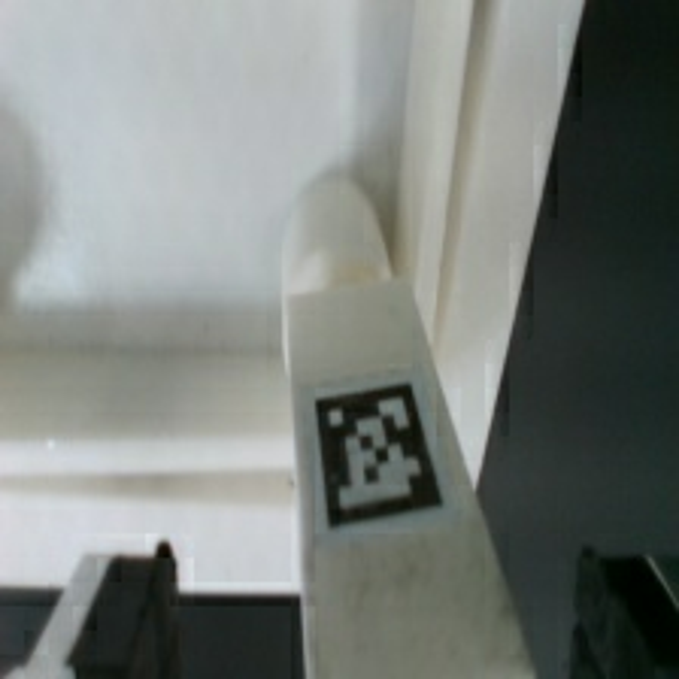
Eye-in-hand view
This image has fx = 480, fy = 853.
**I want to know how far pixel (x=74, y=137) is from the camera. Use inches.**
It's roughly 5.1 inches from the lens.

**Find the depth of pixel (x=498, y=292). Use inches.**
Somewhere near 5.2 inches.

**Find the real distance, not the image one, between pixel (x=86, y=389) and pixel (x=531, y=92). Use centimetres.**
~13.0 centimetres

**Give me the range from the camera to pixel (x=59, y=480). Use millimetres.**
Close to 131 millimetres.

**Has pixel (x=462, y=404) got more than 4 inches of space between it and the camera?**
Yes.

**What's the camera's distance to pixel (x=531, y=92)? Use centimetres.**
Its depth is about 11.7 centimetres.

